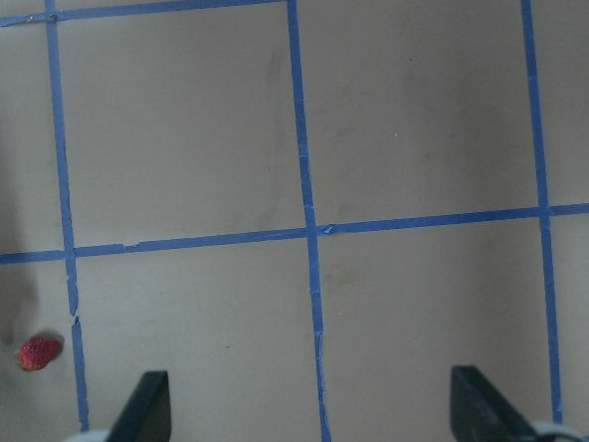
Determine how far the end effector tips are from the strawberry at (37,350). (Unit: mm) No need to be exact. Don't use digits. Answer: Three hundred seventy-three millimetres
